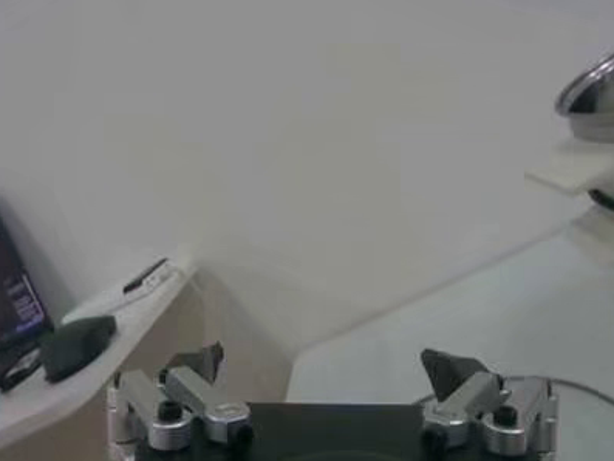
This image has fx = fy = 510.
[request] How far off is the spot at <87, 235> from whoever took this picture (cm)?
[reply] 76.9 cm
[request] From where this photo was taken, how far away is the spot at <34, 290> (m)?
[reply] 0.777 m
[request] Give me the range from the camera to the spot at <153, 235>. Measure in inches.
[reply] 29.8 in
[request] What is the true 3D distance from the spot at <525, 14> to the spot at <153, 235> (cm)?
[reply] 57.9 cm
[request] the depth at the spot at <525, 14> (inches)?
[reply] 24.2 in
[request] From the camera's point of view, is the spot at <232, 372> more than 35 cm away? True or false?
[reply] true
